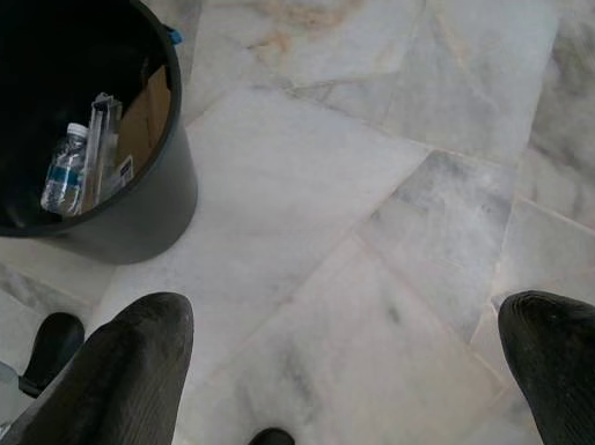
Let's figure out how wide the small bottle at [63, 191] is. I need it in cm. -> 4.5 cm
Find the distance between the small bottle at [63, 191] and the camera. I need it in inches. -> 26.1 in
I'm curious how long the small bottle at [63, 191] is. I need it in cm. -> 13.0 cm
